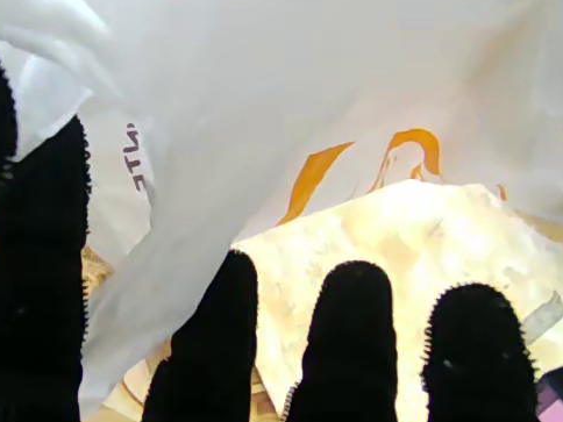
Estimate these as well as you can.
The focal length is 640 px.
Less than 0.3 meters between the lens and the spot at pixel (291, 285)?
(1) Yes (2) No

(2)

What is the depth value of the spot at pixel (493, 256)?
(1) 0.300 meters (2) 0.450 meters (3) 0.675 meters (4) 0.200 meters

(1)

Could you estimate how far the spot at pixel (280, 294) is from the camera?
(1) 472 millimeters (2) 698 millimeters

(1)

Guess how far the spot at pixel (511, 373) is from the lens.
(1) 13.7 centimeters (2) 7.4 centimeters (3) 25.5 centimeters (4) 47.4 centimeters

(1)

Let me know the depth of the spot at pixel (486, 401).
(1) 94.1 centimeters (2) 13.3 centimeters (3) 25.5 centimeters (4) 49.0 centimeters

(2)

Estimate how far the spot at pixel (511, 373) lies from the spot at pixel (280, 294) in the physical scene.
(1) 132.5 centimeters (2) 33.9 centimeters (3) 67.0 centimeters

(2)

